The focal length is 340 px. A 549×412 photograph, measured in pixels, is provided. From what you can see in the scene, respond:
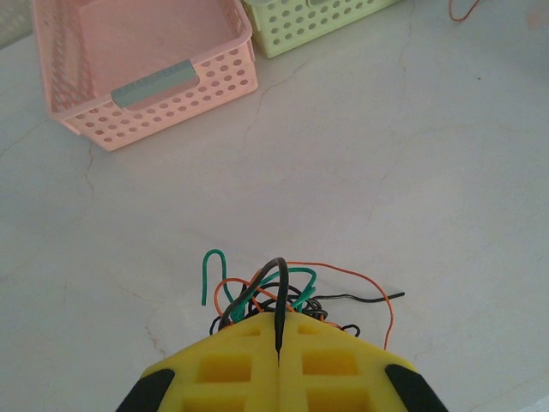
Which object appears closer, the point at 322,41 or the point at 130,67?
the point at 322,41

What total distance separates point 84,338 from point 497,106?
461mm

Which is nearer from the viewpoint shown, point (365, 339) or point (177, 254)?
point (365, 339)

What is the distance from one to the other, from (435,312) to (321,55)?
0.976ft

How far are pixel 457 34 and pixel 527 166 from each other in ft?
0.55

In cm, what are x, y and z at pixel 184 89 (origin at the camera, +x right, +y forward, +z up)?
(-9.0, 33.4, 11.5)

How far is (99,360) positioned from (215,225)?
6.40 inches

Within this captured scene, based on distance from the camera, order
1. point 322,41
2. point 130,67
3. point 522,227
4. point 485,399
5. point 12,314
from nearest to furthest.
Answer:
point 485,399 < point 522,227 < point 12,314 < point 322,41 < point 130,67

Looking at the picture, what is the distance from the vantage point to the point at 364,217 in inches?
12.41

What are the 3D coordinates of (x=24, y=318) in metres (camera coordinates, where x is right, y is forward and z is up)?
(-0.249, 0.332, -0.113)

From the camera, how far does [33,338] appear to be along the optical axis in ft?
1.06

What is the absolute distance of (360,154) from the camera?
1.111ft

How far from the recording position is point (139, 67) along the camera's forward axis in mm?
424

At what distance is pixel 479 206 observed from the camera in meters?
0.30

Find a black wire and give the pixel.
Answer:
(271,274)

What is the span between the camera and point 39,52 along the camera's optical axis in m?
0.34

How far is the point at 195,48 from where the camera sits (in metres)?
0.42

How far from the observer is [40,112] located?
0.43m
